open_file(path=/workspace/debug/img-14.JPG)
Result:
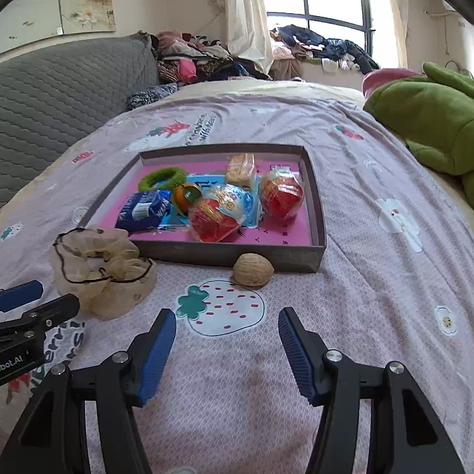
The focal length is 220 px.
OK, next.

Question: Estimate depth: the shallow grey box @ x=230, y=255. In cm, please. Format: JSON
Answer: {"answer_cm": 20.6}

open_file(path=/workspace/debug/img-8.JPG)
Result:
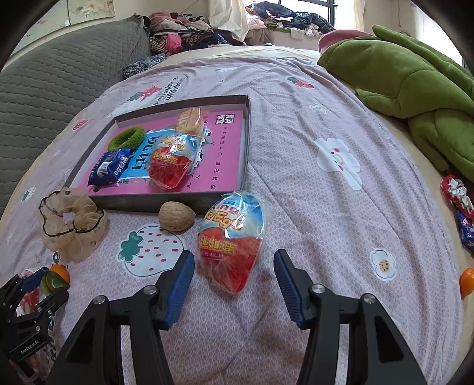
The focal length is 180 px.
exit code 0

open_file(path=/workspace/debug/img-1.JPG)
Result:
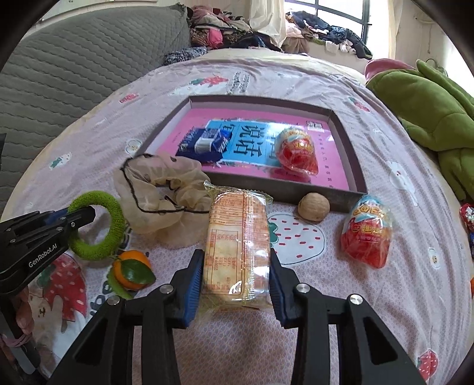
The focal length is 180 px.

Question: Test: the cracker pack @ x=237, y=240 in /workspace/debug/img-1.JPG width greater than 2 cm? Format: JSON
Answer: {"answer": true}

